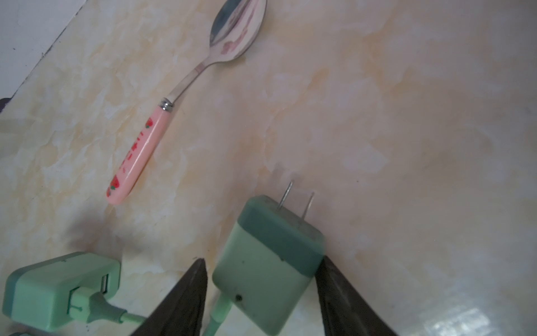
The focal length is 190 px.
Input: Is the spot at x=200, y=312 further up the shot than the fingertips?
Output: No.
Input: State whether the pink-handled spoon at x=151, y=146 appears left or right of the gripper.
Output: It's left for the pink-handled spoon at x=151, y=146.
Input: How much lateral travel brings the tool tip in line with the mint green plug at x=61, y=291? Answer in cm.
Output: About 11.9 cm left, I think.
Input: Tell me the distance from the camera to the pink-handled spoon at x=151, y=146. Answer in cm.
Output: Close to 13.4 cm.
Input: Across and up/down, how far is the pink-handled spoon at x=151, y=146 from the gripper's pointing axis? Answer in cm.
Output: Move the gripper 8.0 cm left and 3.7 cm up.
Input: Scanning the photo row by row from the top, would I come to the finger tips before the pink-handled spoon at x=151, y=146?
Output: No.
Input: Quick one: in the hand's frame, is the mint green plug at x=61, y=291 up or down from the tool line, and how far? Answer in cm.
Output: About 2.6 cm down.
